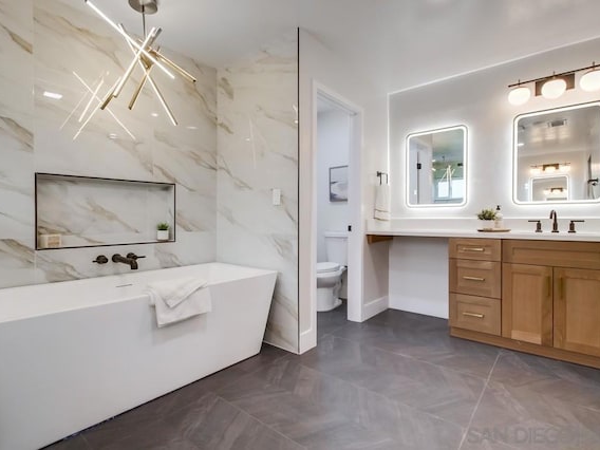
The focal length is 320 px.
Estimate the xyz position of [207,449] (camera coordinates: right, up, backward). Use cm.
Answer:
(-44, -106, -149)

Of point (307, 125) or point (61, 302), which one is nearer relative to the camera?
point (61, 302)

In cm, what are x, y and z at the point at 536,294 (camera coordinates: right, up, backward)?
(182, -53, -250)

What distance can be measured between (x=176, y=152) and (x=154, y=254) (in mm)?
923

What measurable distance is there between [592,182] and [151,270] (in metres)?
3.77

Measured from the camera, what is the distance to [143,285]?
2.44 meters

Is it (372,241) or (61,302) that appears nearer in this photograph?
(61,302)

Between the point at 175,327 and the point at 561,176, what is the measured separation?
3.38 metres

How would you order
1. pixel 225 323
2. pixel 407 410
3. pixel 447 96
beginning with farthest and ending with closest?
pixel 447 96 > pixel 225 323 > pixel 407 410

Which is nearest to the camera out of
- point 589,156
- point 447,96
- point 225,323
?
point 225,323

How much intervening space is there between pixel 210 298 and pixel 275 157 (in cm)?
126

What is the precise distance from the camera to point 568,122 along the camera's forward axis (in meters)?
2.84

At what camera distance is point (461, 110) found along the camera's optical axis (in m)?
3.34

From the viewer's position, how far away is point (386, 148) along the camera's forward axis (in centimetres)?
378

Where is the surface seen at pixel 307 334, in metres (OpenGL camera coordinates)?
(0.06, -0.90, -2.63)

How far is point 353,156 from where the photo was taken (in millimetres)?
3321

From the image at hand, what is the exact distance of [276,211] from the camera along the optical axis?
2.68m

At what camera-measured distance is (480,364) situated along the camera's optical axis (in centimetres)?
238

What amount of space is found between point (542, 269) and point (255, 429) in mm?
2358

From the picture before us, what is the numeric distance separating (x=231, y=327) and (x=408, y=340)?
158 cm

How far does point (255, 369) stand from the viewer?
228 cm

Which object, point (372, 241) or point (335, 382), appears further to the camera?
point (372, 241)

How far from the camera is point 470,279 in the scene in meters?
2.80
